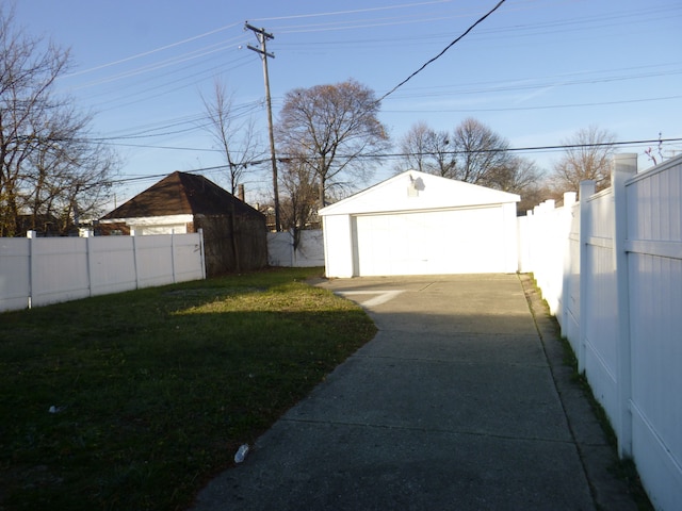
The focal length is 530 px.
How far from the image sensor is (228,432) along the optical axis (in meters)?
4.30

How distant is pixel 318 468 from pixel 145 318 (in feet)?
23.7

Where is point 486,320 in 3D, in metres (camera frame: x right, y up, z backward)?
(2.53, -1.14, -9.14)

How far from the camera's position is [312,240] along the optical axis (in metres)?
26.0

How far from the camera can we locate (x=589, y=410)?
4781mm

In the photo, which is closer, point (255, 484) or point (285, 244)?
point (255, 484)

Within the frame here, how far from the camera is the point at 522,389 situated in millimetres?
5449

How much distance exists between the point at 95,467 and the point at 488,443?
2895 millimetres

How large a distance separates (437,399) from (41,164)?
16.7 metres

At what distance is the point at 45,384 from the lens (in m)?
5.42

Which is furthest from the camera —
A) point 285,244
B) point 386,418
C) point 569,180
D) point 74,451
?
point 569,180

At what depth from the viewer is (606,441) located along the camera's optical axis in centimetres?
409

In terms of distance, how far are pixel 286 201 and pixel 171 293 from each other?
1832cm

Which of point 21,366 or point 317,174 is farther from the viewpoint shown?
point 317,174

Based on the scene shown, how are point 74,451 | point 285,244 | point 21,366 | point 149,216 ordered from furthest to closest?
1. point 285,244
2. point 149,216
3. point 21,366
4. point 74,451

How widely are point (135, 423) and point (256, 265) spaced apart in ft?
69.5

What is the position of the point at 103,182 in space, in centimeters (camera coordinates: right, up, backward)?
(-888, 273, -1967)

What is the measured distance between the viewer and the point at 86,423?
4.40 metres

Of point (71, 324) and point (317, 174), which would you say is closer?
point (71, 324)

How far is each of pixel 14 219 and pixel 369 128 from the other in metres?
24.4

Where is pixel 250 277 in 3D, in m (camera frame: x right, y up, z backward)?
(-3.50, -0.85, -20.41)

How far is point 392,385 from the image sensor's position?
566 centimetres

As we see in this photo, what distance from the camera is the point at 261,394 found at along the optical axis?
5.21 m
